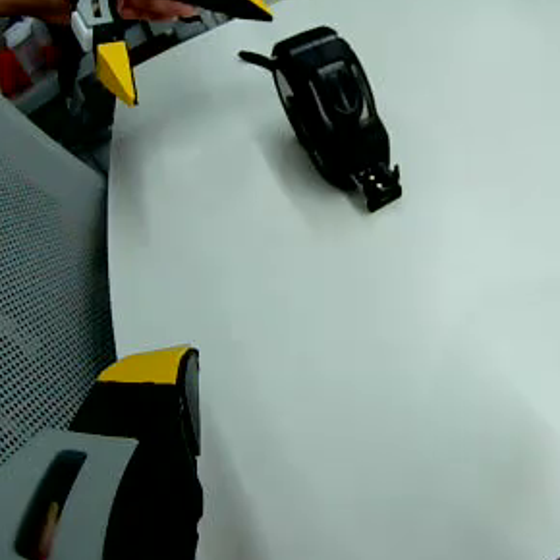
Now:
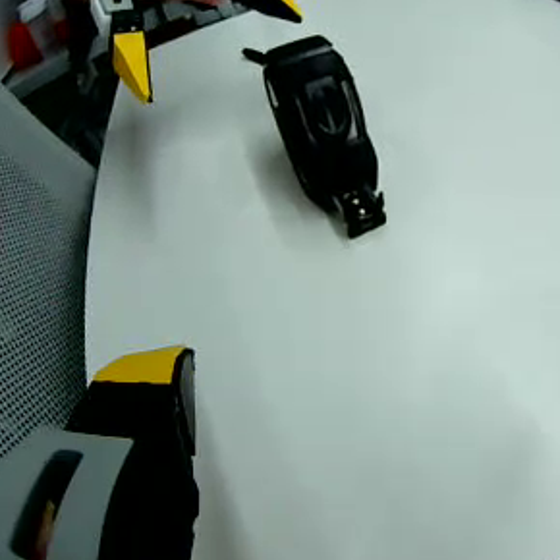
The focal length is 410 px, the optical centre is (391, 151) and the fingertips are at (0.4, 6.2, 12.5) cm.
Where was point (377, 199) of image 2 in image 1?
[392, 173]
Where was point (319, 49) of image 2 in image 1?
[326, 37]
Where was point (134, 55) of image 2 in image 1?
[118, 62]
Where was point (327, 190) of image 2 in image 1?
[343, 169]
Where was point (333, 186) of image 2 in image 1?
[348, 165]
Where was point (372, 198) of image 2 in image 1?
[387, 172]
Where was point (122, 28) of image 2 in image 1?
[105, 38]
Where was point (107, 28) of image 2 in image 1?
[90, 41]
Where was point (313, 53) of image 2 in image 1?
[322, 41]
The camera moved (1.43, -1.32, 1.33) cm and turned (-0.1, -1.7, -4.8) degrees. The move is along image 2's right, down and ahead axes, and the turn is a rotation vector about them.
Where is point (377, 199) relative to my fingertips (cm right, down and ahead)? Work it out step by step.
In image 1: (392, 173)
Lens distortion: small
With the camera's turn undone = (392, 173) rotated by (0.1, 1.7, 4.8) degrees = (402, 173)
Parallax in y = 173 − 199 = -26 px
Pixels from centre = 173 − 151 = 22 px
Depth = (focal length × move down − pixels from centre × move ahead) / parallax = (410 × (-1.32) − 22 × 1.33) / (-26) = (-541.2 − 29.26) / (-26) = -570.46 / (-26) = 21.9 cm
Right of the camera = (x − centre x) × depth / focal length = (377 − 391) × 21.9 / 410 = -0.7 cm
Down from the camera = (y − centre y) × depth / focal length = (199 − 151) × 21.9 / 410 = 2.6 cm
Offset = (right, down, depth) − fingertips = (-0.7, 2.6, 21.9) − (0.4, 6.2, 12.5) = (-1.1, -3.6, 9.4) cm
Between the fingers? no
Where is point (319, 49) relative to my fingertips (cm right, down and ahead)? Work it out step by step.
In image 1: (326, 37)
Lens distortion: small
With the camera's turn undone = (326, 37) rotated by (0.1, 1.7, 4.8) degrees = (348, 32)
Parallax in x = 348 − 319 = 29 px
Pixels from centre = 348 − 391 = -43 px
Depth = (focal length × move right − pixels from centre × move ahead) / parallax = (410 × 1.43 − (-43) × 1.33) / 29 = (586.3 − (-57.19)) / 29 = 643.49 / 29 = 22.2 cm
Right of the camera ≈ -4.0 cm
Down from the camera ≈ -5.7 cm
Offset = (right, down, depth) − fingertips = (-4.0, -5.7, 22.2) − (0.4, 6.2, 12.5) = (-4.4, -11.9, 9.7) cm
Between the fingers? no
